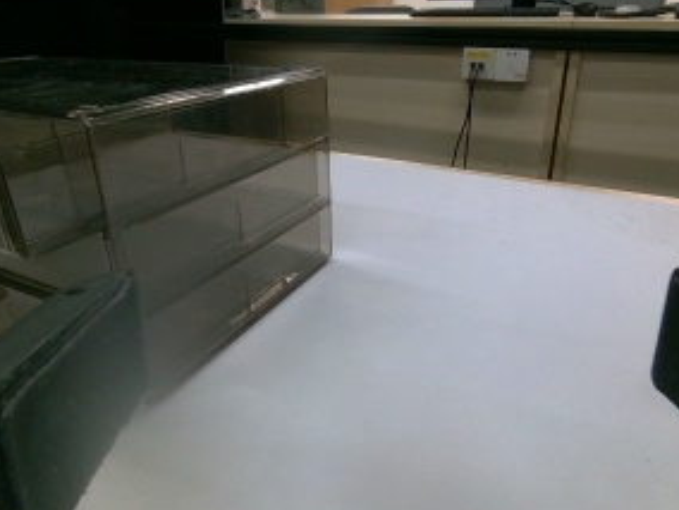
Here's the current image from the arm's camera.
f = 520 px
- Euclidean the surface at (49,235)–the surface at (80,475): 6.5 inches
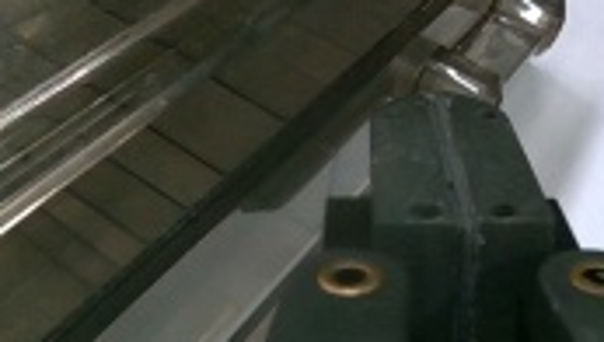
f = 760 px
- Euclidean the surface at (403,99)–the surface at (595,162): 5.0 inches
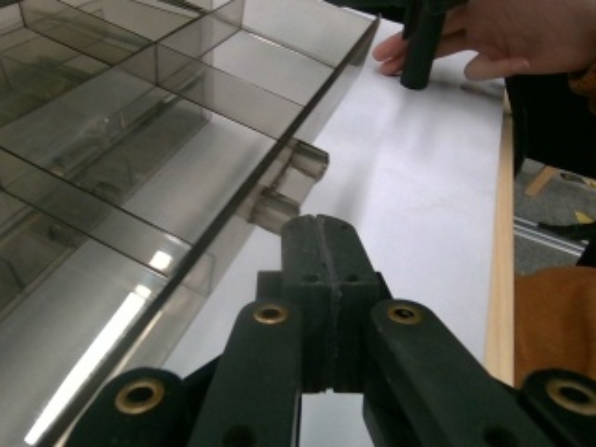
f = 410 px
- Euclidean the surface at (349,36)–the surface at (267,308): 15.1 inches
